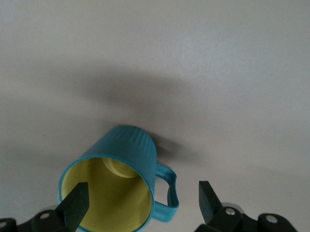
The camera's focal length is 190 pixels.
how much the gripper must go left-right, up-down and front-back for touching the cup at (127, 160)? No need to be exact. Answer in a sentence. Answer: I can touch the cup at (127, 160) with my fingertips by moving 1 cm left, 3 cm up and 1 cm back.
